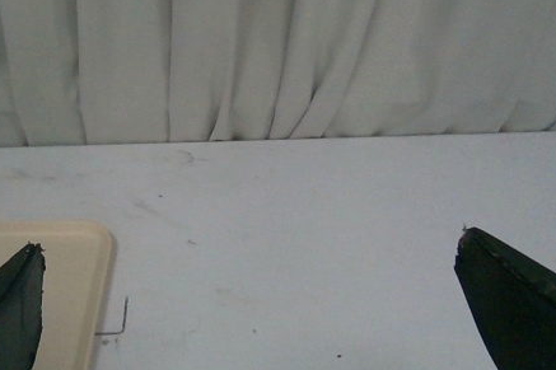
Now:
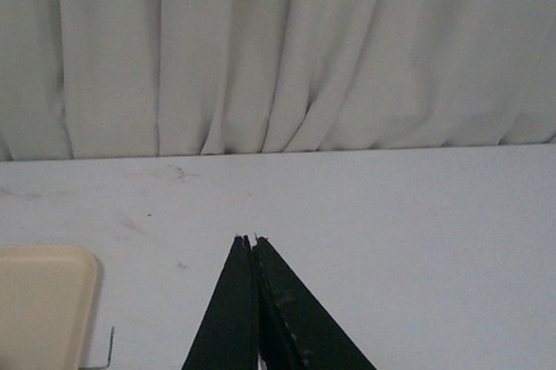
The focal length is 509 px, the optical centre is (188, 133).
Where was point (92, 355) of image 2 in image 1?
[107, 321]
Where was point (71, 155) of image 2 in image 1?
[85, 141]
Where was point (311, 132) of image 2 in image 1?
[315, 119]
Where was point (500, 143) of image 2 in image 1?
[500, 130]
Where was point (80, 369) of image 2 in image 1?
[97, 334]
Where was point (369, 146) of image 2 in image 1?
[373, 133]
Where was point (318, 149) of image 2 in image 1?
[323, 135]
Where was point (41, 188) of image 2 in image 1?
[56, 172]
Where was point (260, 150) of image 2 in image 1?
[266, 137]
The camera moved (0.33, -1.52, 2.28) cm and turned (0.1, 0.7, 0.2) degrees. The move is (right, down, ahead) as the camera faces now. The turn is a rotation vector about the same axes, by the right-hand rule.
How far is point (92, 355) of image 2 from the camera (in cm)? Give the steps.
Same point in image 1: (107, 321)
Lens distortion: small
Without the rotation = (107, 321) rotated by (-0.1, -0.7, -0.2) degrees = (101, 323)
Shift in y = 323 − 355 = -32 px
Pixels from centre = 323 − 133 = 190 px
Depth = (focal length × move down − pixels from centre × move ahead) / shift = (509 × (-1.52) − 190 × 2.28) / (-32) = (-773.68 − 433.2) / (-32) = -1206.88 / (-32) = 37.7 cm
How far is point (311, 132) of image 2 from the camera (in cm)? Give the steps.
Same point in image 1: (315, 119)
Lens distortion: small
Without the rotation = (315, 119) rotated by (-0.1, -0.7, -0.2) degrees = (308, 119)
Shift in y = 119 − 132 = -13 px
Pixels from centre = 119 − 133 = -14 px
Depth = (focal length × move down − pixels from centre × move ahead) / shift = (509 × (-1.52) − (-14) × 2.28) / (-13) = (-773.68 − (-31.92)) / (-13) = -741.76 / (-13) = 57.1 cm
